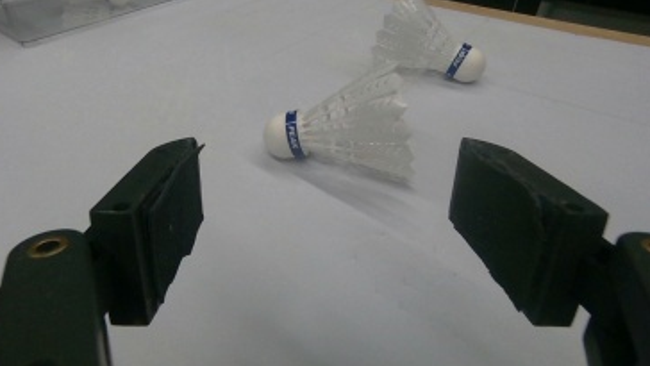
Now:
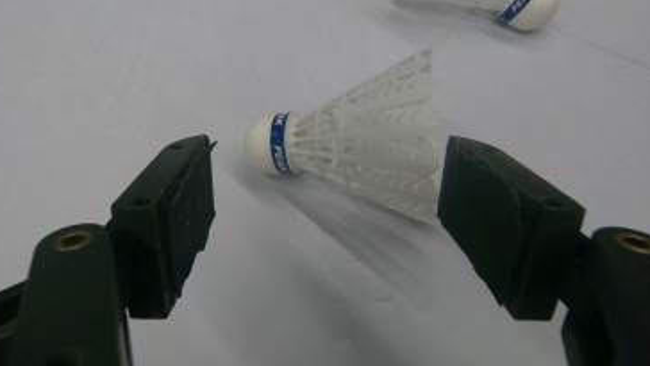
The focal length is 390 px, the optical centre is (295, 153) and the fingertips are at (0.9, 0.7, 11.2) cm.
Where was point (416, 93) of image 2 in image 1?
[391, 86]
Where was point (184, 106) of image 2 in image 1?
[213, 126]
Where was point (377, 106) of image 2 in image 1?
[363, 98]
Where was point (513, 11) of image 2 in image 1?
[455, 66]
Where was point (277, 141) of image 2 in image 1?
[292, 128]
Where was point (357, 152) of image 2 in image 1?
[350, 133]
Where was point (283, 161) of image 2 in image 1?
[295, 140]
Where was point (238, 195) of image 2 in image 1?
[258, 176]
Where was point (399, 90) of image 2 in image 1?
[377, 85]
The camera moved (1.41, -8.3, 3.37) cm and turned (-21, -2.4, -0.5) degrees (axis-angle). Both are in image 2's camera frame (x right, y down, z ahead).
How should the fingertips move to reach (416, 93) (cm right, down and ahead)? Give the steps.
Same point in image 1: (391, 86)
Lens distortion: small
Without the rotation = (391, 86) rotated by (21, 2.4, 0.5) degrees = (426, -80)
Shift in y = -80 - 93 = -173 px
Pixels from centre = -80 - 153 = -233 px
Depth = (focal length * move down - pixels from centre * move ahead) / shift = (390 * (-8.3) - (-233) * 3.37) / (-173) = (-3237 - (-785.21)) / (-173) = -2451.79 / (-173) = 14.2 cm
Right of the camera = (x - centre x) * depth / focal length = (416 - 295) * 14.2 / 390 = 4.4 cm
Down from the camera = (y - centre y) * depth / focal length = (93 - 153) * 14.2 / 390 = -2.2 cm
From the fingertips = (right, down, depth) - fingertips = (4.4, -2.2, 14.2) - (0.9, 0.7, 11.2) = (3.5, -2.9, 3.0) cm
Between the fingers? no
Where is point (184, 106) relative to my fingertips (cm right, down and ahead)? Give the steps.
Same point in image 1: (213, 126)
Lens distortion: small
Without the rotation = (213, 126) rotated by (21, 2.4, 0.5) degrees = (224, -28)
Shift in y = -28 - 106 = -134 px
Pixels from centre = -28 - 153 = -181 px
Depth = (focal length * move down - pixels from centre * move ahead) / shift = (390 * (-8.3) - (-181) * 3.37) / (-134) = (-3237 - (-609.97)) / (-134) = -2627.03 / (-134) = 19.6 cm
Right of the camera = (x - centre x) * depth / focal length = (184 - 295) * 19.6 / 390 = -5.6 cm
Down from the camera = (y - centre y) * depth / focal length = (106 - 153) * 19.6 / 390 = -2.4 cm
From the fingertips = (right, down, depth) - fingertips = (-5.6, -2.4, 19.6) - (0.9, 0.7, 11.2) = (-6.5, -3.1, 8.4) cm
Between the fingers? no
